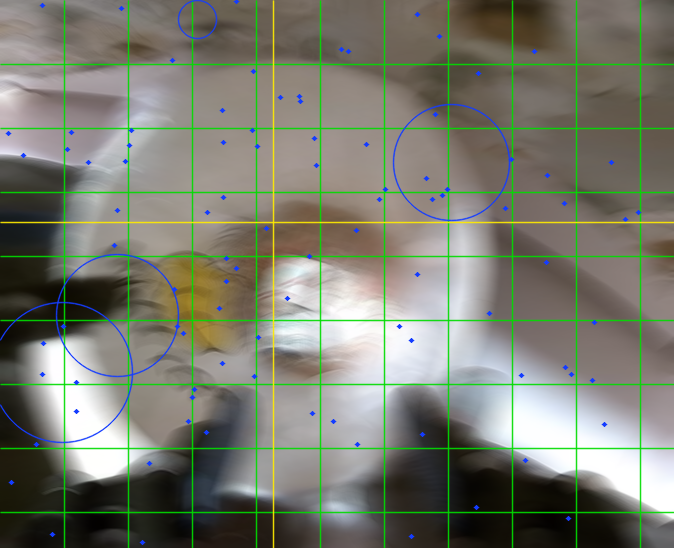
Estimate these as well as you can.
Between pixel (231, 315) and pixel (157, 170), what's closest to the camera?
Pixel (157, 170)
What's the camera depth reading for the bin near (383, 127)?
Around 19.6 cm
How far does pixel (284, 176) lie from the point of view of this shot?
Around 31.1 cm
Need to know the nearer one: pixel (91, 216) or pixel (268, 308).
Pixel (91, 216)
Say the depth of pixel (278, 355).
Around 39.8 cm
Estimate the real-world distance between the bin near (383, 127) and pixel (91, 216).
Around 19.5 cm
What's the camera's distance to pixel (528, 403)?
Around 40.5 cm
